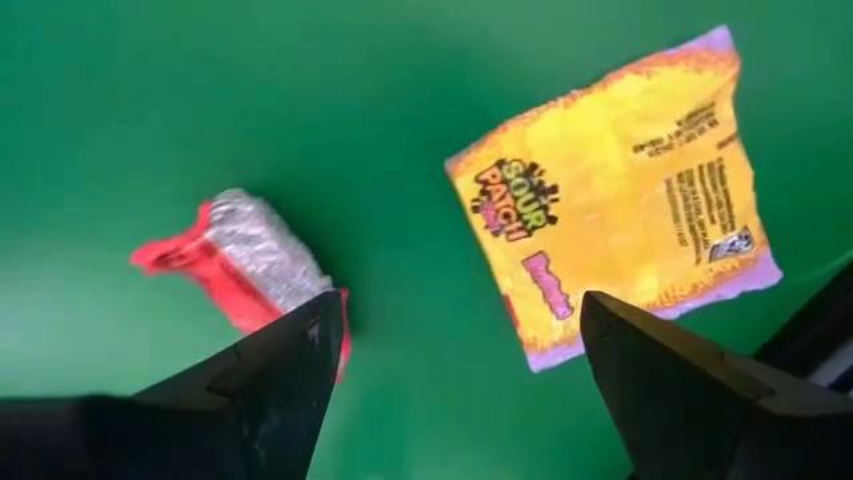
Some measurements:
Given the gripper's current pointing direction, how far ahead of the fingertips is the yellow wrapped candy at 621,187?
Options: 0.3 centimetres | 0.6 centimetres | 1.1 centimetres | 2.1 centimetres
2.1 centimetres
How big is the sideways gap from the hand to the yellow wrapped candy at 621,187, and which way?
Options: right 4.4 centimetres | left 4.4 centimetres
right 4.4 centimetres
